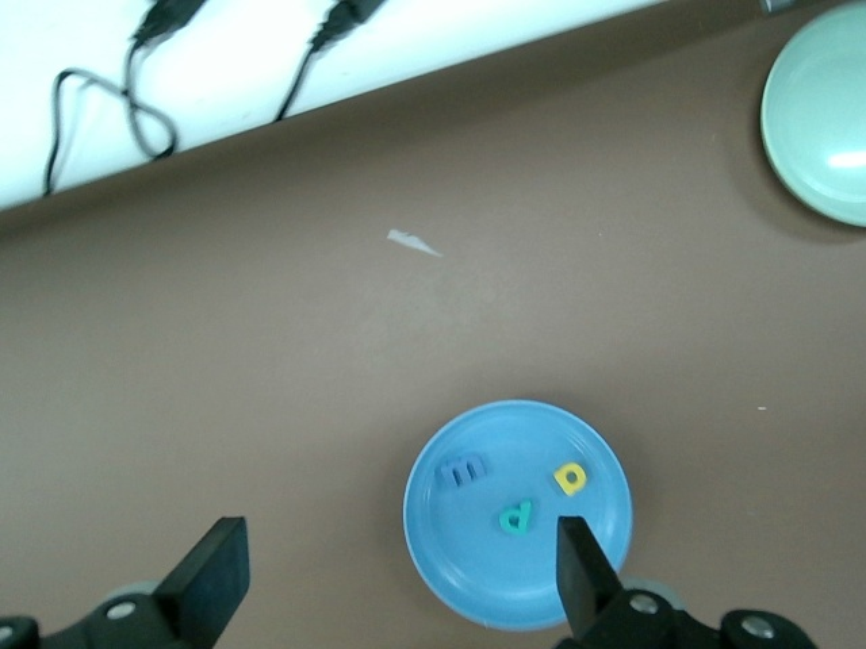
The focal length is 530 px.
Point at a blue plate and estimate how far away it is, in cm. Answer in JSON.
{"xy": [516, 465], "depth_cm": 46.8}
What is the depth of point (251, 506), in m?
0.484
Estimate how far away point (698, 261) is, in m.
0.477
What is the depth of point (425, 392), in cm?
48.2
